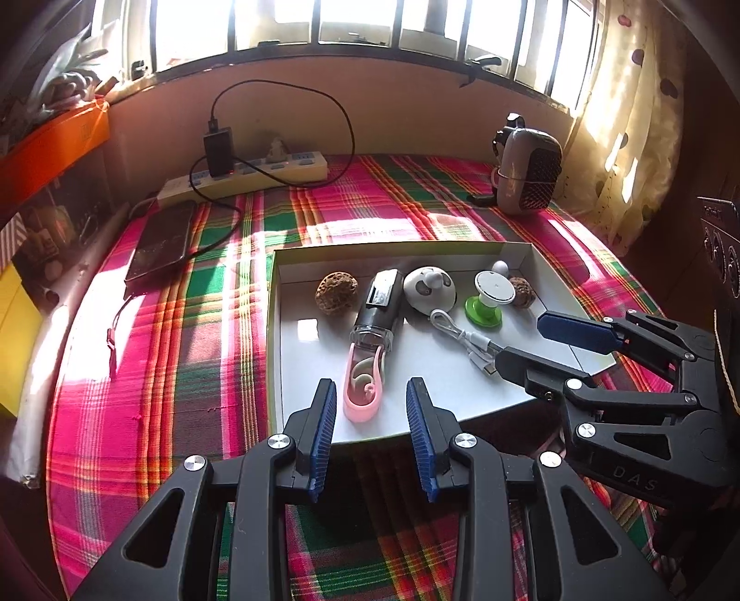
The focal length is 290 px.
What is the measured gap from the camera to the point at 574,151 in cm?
54.3

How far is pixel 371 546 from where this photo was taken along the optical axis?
0.113 meters

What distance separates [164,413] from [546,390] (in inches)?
8.79

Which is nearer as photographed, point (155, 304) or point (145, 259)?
point (155, 304)

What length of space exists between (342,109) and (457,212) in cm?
26.8

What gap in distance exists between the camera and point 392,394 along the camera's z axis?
174 millimetres

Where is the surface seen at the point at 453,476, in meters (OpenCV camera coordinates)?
(0.023, 0.045, 0.068)

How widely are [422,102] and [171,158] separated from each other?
47.0cm

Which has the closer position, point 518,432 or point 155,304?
point 518,432

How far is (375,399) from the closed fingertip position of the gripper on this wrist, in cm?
2.4

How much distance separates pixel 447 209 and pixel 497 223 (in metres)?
0.071

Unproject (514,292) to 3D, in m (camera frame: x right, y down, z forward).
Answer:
(0.111, -0.016, 0.199)

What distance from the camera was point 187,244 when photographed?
0.793 ft

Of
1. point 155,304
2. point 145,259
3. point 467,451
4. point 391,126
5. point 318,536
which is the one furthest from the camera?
point 391,126

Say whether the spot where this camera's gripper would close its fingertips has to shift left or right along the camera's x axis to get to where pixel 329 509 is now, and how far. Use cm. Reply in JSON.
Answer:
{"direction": "left", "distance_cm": 2.1}

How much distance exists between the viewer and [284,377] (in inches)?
6.82

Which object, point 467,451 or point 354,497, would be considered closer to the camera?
point 467,451

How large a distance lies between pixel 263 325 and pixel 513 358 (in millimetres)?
168

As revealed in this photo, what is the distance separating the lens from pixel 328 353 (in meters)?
0.188

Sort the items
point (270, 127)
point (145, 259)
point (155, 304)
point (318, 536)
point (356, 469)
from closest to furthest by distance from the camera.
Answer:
point (318, 536)
point (356, 469)
point (155, 304)
point (145, 259)
point (270, 127)

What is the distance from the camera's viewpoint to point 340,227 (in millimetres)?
288

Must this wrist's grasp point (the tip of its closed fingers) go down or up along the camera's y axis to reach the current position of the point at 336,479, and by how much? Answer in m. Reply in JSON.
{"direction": "down", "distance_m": 0.056}

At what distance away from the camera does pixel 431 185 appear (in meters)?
0.404

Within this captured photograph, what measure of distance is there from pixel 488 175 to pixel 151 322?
58.4 centimetres

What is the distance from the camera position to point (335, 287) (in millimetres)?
192

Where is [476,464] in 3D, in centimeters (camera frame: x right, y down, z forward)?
(2.9, 4.1, 6.7)

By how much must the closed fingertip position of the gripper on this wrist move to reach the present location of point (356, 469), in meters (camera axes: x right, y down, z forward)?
(-0.007, 0.051, 0.011)
